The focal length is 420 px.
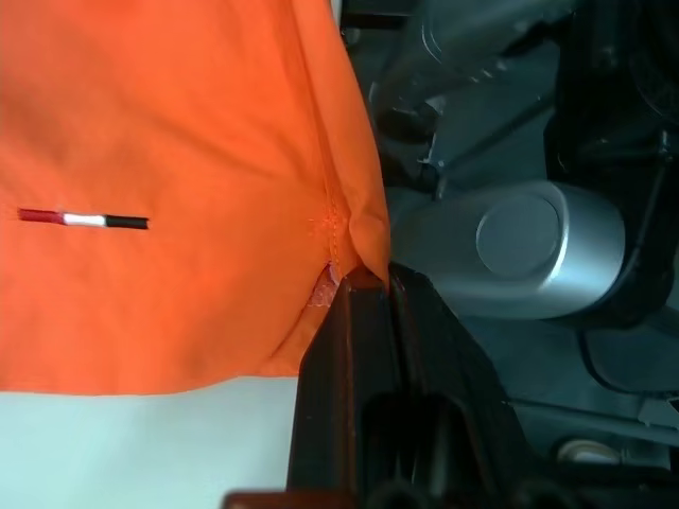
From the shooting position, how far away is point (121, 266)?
125mm

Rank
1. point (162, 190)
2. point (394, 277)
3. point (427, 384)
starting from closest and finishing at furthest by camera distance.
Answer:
1. point (427, 384)
2. point (394, 277)
3. point (162, 190)

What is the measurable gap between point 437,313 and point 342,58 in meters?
0.054

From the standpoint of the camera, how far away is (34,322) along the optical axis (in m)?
0.136

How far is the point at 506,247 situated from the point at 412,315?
0.226m

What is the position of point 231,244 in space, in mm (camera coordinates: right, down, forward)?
(-28, -3, 112)

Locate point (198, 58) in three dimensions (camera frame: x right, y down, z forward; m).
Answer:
(-0.037, -0.053, 0.111)

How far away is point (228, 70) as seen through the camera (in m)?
0.109

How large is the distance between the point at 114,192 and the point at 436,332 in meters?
0.105

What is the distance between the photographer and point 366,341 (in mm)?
68

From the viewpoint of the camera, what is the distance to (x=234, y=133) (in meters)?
0.111

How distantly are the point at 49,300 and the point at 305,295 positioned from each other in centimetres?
8.8

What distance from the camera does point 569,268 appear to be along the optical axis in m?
0.243

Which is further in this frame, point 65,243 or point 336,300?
point 65,243

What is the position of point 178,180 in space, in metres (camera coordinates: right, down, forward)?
(-0.044, -0.021, 0.116)

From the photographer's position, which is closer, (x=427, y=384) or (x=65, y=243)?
(x=427, y=384)

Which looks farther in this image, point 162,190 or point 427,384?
point 162,190

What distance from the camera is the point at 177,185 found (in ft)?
0.383

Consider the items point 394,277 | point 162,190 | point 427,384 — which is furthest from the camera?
point 162,190

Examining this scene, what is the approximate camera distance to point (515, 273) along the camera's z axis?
266 mm

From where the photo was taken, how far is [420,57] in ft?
1.638
